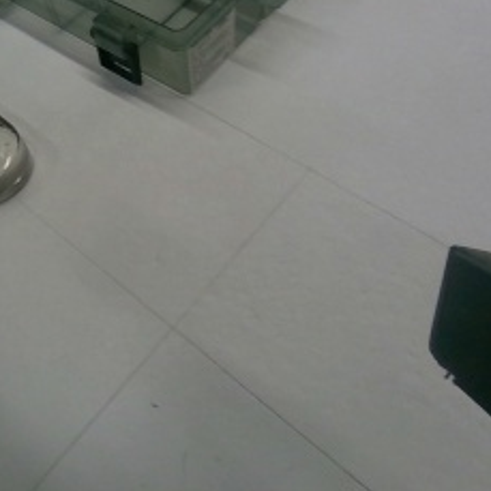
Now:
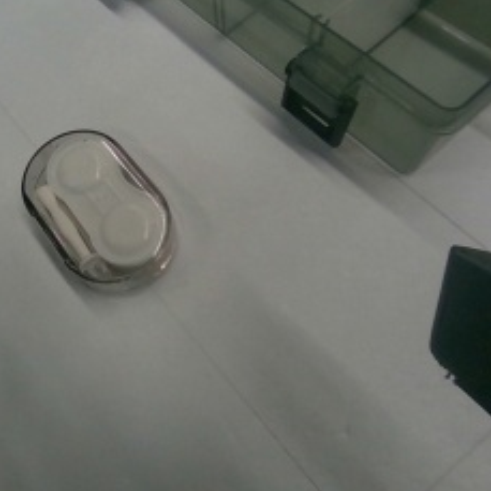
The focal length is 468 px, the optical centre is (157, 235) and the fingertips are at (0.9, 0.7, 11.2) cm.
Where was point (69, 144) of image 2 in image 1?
out of view
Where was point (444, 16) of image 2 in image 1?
out of view
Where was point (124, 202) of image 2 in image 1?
out of view
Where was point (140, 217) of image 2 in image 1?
out of view
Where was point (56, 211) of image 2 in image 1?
out of view
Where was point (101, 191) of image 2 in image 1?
out of view
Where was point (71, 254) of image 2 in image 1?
out of view
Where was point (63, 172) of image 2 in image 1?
out of view
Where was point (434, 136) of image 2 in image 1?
[184, 57]
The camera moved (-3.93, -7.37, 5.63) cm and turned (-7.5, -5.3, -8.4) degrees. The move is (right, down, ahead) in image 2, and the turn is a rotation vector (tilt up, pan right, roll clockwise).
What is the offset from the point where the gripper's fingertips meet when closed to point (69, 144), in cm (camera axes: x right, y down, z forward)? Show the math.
In image 1: out of view, so can't triangulate
Depth by eye ≈ 17.2 cm
Right of the camera = (x − centre x) × depth / focal length = (69 − 157) × 17.2 / 468 = -3.2 cm
Down from the camera = (y − centre y) × depth / focal length = (144 − 235) × 17.2 / 468 = -3.3 cm
From the fingertips = (right, down, depth) − fingertips = (-3.2, -3.3, 17.2) − (0.9, 0.7, 11.2) = (-4.1, -4.0, 6.0) cm
Would closing now pinch that exact spot? no
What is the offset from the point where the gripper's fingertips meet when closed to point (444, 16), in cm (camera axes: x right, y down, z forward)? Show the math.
In image 1: out of view, so can't triangulate
Depth by eye ≈ 18.2 cm
Right of the camera ≈ 11.3 cm
Down from the camera ≈ -8.6 cm
From the fingertips = (right, down, depth) − fingertips = (11.3, -8.6, 18.2) − (0.9, 0.7, 11.2) = (10.4, -9.3, 7.0) cm
Would closing now pinch that exact spot? no
